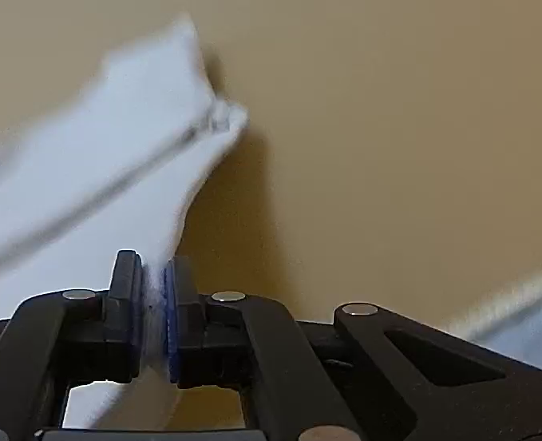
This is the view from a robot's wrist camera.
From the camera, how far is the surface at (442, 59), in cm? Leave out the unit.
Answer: 41.4
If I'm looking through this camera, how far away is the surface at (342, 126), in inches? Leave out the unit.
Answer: 16.7
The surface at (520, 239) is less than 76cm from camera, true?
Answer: Yep
